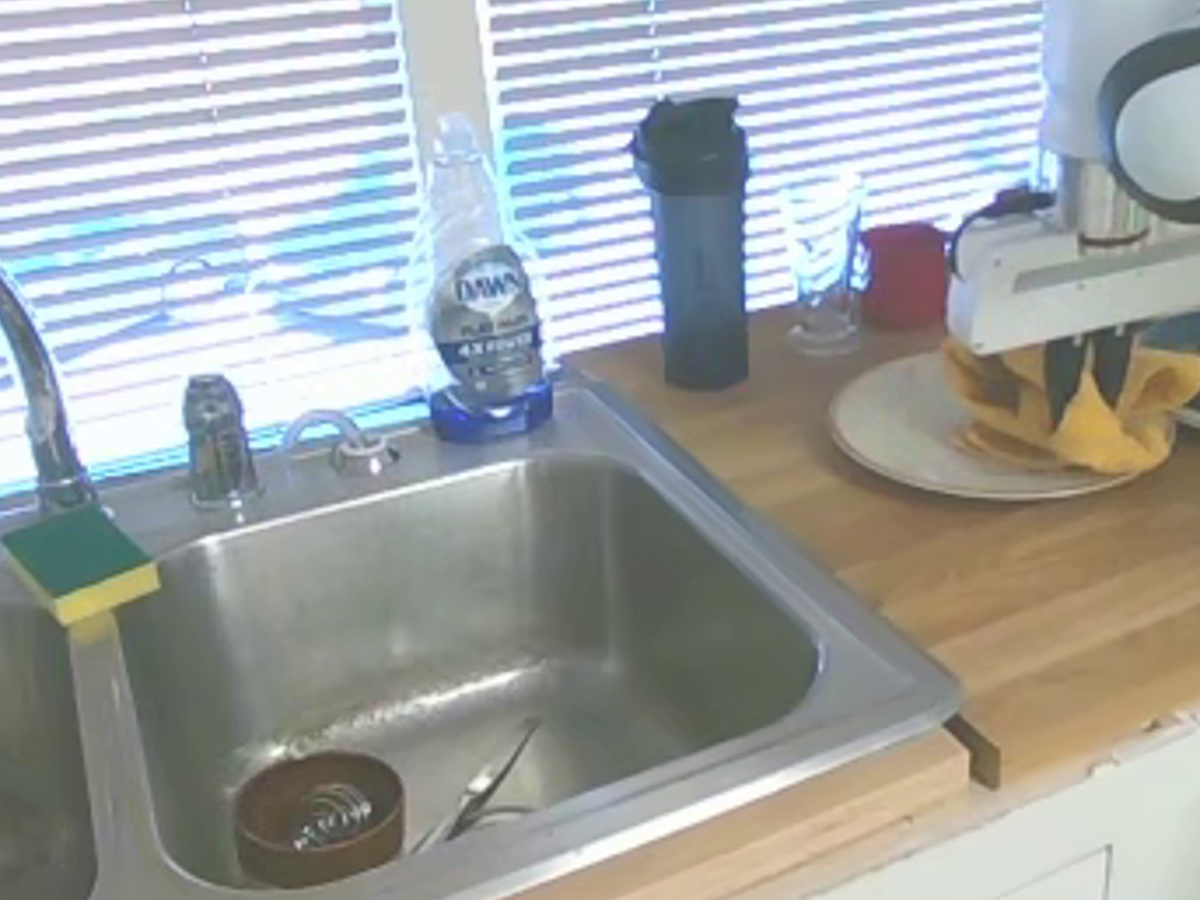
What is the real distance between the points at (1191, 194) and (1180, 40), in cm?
7.7
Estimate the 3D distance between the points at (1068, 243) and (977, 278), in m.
0.063
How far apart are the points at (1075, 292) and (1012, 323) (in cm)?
4.6
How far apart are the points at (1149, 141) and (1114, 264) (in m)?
0.195
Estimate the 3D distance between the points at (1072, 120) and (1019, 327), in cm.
13.6
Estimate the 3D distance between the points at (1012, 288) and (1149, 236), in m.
0.098
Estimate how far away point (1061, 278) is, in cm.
88.1
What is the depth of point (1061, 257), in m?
0.876
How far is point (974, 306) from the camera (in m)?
0.869
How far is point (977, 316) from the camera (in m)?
0.873
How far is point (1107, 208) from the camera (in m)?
0.840
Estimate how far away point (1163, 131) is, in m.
0.698
